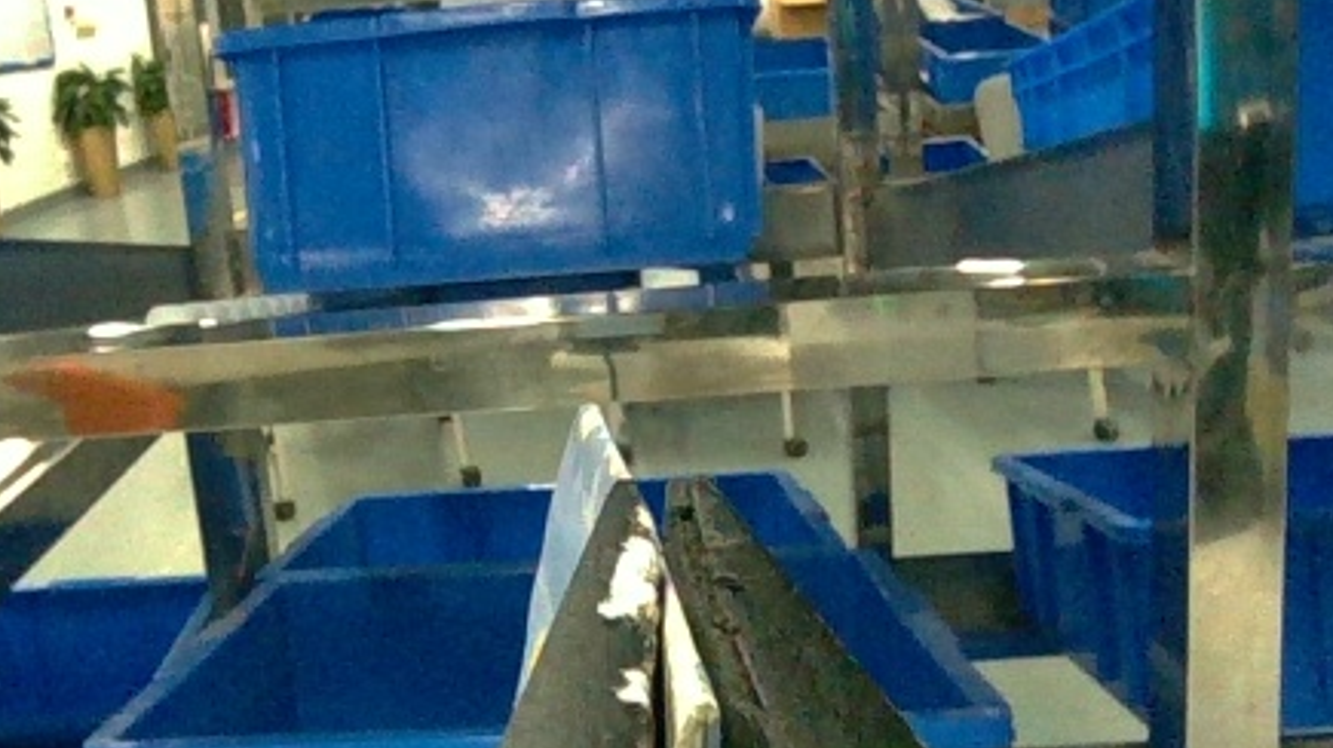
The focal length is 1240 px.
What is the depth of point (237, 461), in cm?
131.2
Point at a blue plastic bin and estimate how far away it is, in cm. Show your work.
Pixel: (550, 136)
Edge pixels: (245, 162), (756, 122)
Size in the image = sqrt((756 - 245)**2 + (162 - 122)**2) = 513 px
Real size ~ 33.1 cm
Distance = focal length * real size / size in the image = 1240 * 33.1 / 513 = 80.0 cm
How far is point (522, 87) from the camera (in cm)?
79.3
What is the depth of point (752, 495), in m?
1.235
